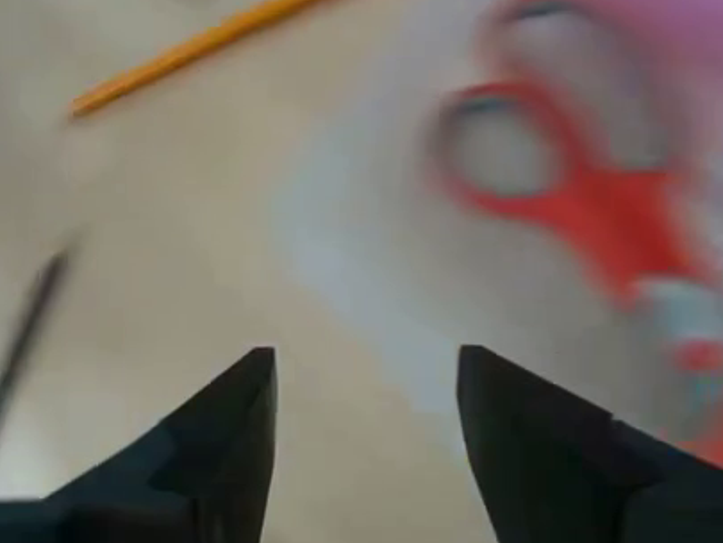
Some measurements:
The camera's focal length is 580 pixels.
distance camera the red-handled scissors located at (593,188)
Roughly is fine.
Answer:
179mm.
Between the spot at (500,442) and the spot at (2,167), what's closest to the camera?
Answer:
The spot at (500,442).
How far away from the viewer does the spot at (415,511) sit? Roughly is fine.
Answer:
187mm.
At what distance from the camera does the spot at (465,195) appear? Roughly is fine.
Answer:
195mm.
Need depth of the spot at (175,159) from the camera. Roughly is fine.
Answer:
251mm.
